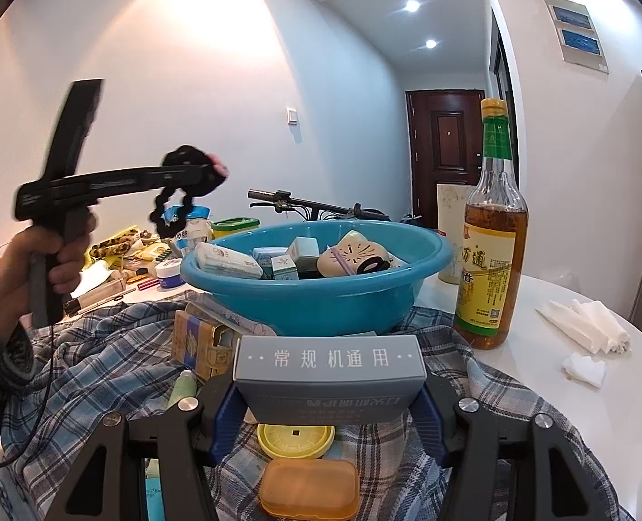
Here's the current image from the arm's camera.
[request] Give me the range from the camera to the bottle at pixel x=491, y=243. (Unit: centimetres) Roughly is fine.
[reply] 23 cm
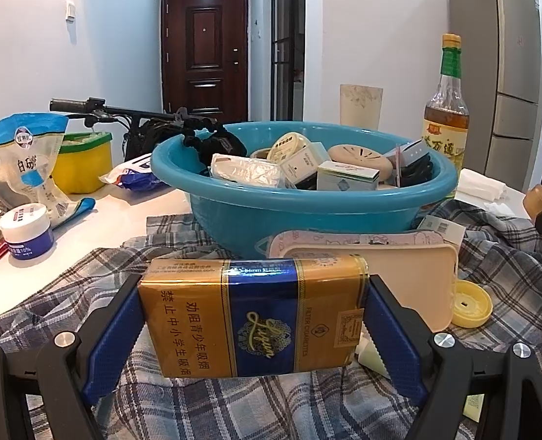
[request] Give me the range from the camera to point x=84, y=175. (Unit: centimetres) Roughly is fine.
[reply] 42 cm
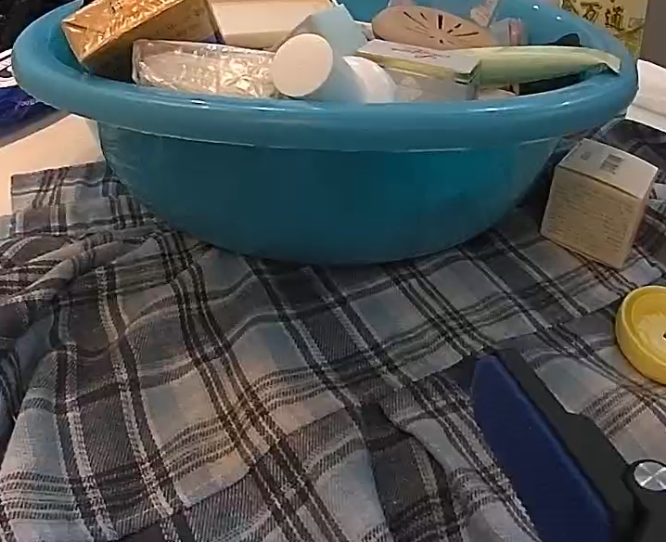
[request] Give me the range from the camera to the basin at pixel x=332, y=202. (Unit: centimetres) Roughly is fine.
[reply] 22 cm
